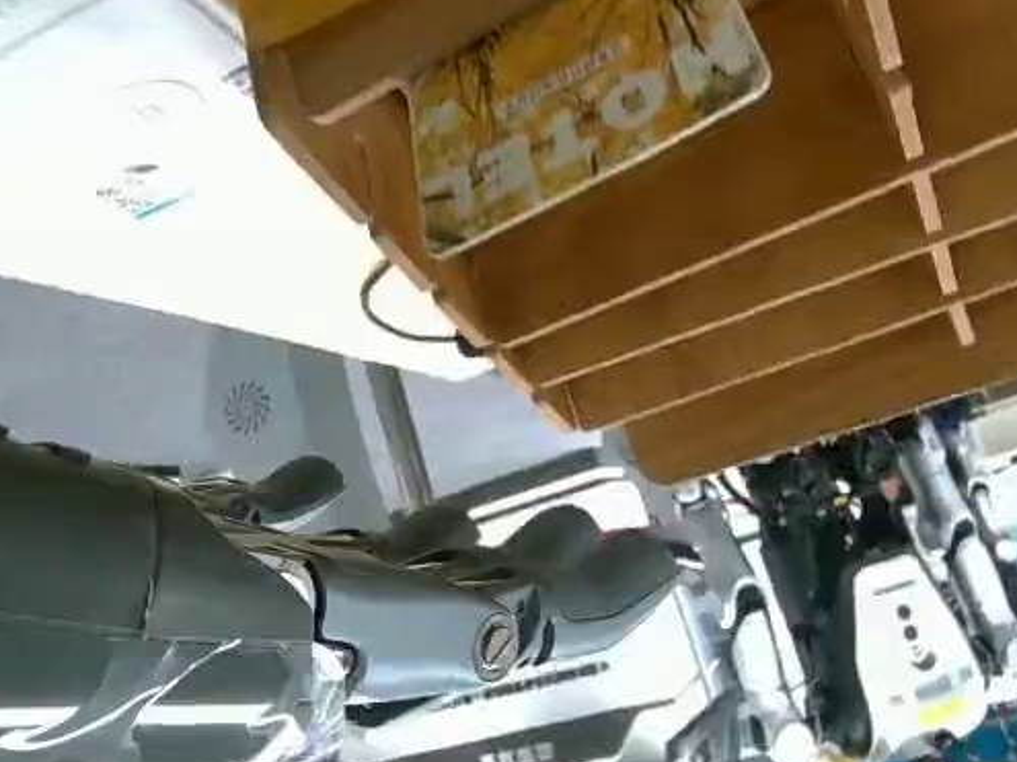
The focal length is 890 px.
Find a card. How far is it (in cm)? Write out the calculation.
Position in the image: (586, 91)
Edge pixels: (415, 175), (739, 2)
Apparent size = √((739 - 415)² + (175 - 2)²) = 367 px
Actual size ≈ 5.5 cm
Distance from the camera = focal length · actual size / apparent size = 890 · 5.5 / 367 = 13.3 cm
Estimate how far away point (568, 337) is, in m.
0.226
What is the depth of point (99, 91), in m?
0.201
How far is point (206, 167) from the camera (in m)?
0.246
